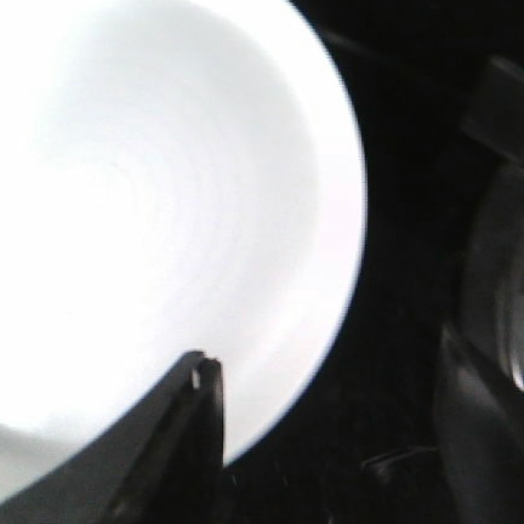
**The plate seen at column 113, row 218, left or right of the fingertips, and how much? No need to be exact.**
left by 7cm

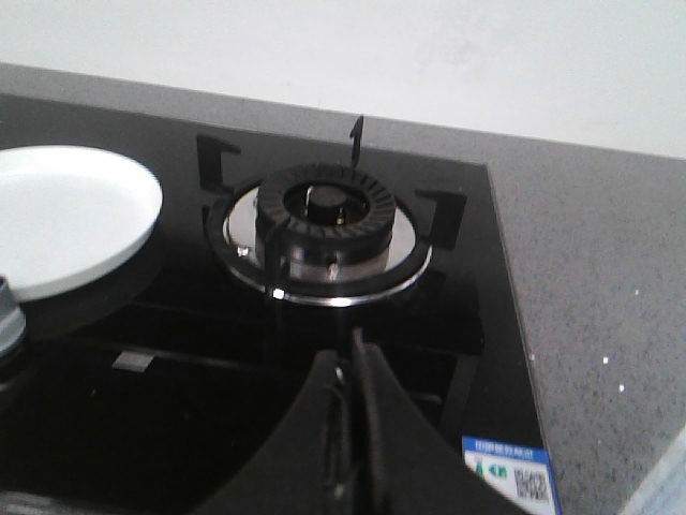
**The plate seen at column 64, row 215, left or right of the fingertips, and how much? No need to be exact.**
left by 22cm

